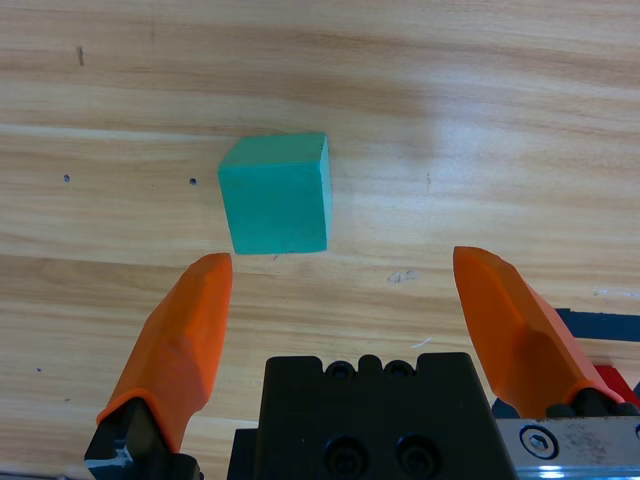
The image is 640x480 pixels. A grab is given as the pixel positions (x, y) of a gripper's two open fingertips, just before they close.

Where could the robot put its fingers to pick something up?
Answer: [[216, 164], [351, 191]]

